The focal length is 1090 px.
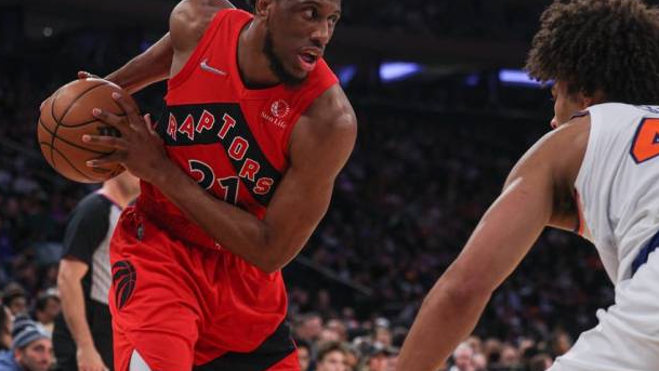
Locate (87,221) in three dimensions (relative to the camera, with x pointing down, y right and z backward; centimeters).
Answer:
(19, -129, -586)

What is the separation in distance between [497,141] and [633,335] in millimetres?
25634

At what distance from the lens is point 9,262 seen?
13894 mm

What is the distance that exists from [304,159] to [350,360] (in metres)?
6.03

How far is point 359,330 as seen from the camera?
501 inches

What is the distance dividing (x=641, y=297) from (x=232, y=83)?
1.78 meters

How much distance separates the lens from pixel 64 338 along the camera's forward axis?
6094 mm

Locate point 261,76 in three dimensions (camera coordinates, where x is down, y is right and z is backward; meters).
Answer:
(-0.37, -0.23, -3.72)

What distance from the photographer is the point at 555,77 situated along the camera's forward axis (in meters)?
2.82

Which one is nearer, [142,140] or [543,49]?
[543,49]

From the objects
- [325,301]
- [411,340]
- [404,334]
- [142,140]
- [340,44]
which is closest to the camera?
[411,340]

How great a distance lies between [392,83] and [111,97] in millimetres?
24654

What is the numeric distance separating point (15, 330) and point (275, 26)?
4347mm

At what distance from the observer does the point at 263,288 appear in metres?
3.81

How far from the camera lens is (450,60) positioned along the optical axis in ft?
88.5

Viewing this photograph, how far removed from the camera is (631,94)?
8.90ft

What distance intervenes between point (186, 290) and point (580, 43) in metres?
1.57

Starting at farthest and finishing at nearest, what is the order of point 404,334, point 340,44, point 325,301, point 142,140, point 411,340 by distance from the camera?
1. point 340,44
2. point 325,301
3. point 404,334
4. point 142,140
5. point 411,340

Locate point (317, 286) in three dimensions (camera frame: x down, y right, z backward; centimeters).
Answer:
(173, -20, -1872)

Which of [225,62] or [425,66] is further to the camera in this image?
[425,66]

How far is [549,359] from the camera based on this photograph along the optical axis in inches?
443

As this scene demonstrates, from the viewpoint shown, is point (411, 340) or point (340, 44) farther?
point (340, 44)

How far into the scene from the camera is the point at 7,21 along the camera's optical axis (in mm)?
21939
